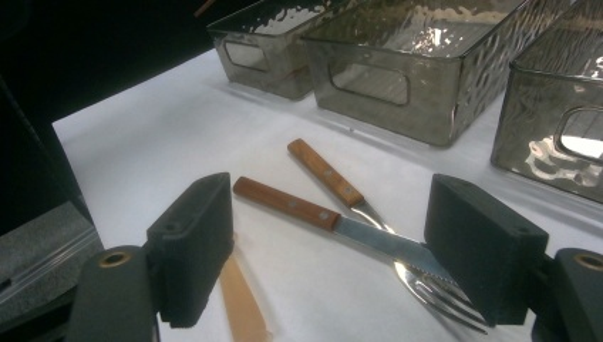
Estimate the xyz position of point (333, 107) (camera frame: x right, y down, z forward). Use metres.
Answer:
(0.034, -0.066, 0.317)

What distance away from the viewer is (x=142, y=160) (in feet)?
1.112

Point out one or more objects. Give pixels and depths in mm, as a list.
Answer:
- fork (324, 171): 245 mm
- knife (292, 205): 225 mm

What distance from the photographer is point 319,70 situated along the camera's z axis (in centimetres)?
29.8

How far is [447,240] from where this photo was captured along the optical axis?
9.1cm

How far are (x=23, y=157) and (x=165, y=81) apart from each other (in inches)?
43.47

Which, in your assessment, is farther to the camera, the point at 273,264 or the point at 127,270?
the point at 273,264

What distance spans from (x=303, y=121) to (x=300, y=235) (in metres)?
0.144

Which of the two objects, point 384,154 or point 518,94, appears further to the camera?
point 384,154

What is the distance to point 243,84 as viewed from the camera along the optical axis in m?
0.422

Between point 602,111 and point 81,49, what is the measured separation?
126.0 centimetres

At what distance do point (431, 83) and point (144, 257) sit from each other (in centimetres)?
21.1

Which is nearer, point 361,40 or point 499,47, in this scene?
point 499,47

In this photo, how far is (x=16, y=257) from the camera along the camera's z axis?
1.298m

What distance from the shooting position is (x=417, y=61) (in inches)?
8.44

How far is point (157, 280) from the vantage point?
0.217 ft

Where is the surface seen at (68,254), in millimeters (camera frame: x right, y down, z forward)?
(-942, 334, 1247)

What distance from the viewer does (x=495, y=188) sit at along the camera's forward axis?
0.210m
